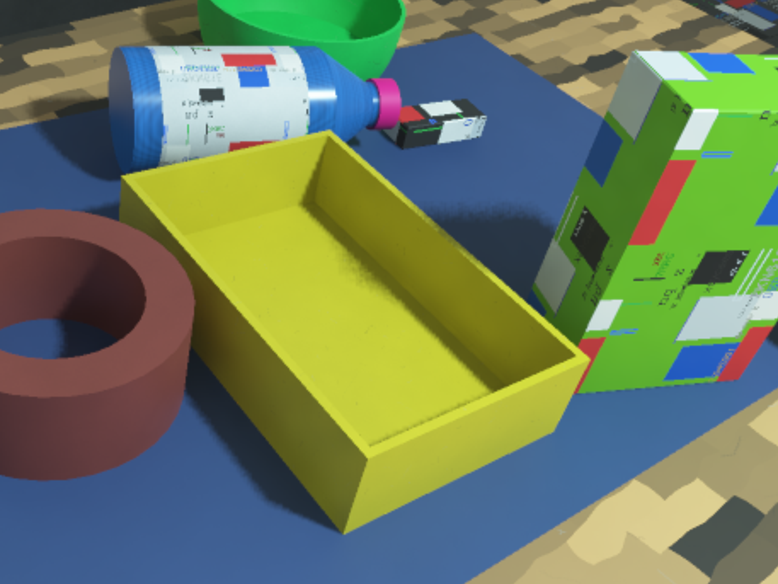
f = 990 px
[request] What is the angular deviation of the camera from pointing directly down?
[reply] 52°
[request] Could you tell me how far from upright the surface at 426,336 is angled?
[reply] 90°
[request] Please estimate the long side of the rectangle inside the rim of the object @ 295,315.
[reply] 18.7 centimeters
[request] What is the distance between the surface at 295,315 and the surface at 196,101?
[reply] 13.0 centimeters
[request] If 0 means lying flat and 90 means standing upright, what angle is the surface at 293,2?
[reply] 72°
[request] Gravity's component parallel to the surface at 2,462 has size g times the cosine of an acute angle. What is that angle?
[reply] 0°
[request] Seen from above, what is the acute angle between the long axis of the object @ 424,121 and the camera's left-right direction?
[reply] 33°
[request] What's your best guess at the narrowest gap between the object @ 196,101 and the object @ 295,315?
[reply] 1.3 centimeters
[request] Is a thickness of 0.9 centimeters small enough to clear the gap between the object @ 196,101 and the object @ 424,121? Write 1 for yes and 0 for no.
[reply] 1
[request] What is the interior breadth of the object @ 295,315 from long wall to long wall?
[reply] 11.7 centimeters
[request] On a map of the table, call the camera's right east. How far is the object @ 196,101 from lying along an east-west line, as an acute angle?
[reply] 23°
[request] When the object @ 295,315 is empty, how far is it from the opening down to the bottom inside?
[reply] 4.3 centimeters
